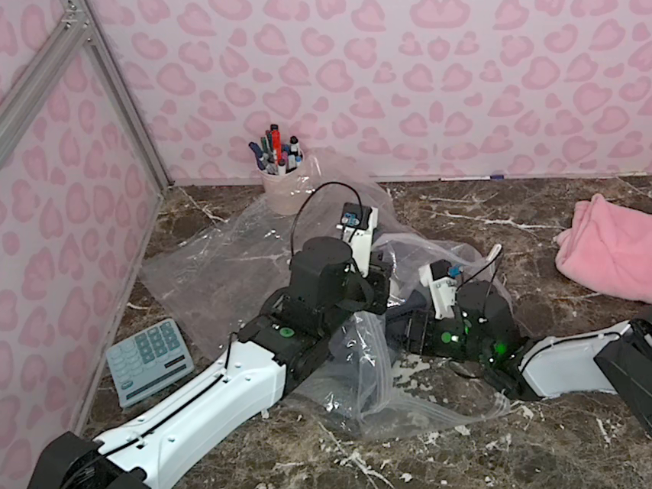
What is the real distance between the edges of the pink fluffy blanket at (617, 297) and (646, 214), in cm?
19.0
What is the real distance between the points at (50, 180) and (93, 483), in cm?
61.1
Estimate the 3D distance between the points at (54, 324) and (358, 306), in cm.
56.0
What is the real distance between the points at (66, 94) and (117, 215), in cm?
25.9
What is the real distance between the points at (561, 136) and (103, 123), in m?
0.896
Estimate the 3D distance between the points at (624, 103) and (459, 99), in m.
0.328
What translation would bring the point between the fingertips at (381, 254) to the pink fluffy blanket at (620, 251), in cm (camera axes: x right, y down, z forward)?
43.4, 0.5, 22.2
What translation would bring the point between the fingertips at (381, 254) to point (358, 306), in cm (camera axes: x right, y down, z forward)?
-2.0, 5.4, -15.7
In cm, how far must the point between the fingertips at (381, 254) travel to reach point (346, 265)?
20.4
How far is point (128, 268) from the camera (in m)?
1.151
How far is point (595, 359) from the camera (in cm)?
56.4
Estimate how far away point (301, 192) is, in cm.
110.5
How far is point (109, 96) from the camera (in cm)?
106.2
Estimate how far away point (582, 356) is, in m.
0.612
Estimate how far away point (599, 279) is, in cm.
102.9
